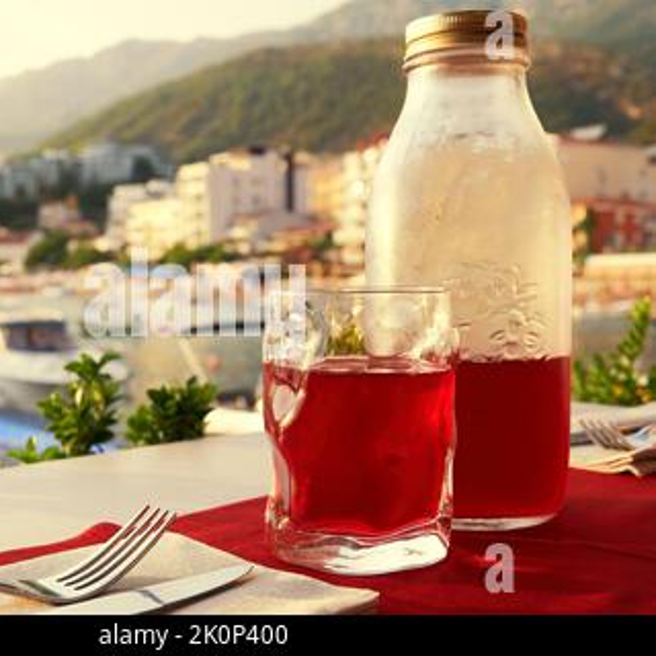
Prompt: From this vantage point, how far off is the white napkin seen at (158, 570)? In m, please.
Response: around 0.582 metres

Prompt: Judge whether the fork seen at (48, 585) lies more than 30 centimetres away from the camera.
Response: yes

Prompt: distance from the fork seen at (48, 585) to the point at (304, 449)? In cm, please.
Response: around 13.0 centimetres

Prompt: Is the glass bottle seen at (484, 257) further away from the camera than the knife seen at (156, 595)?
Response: yes

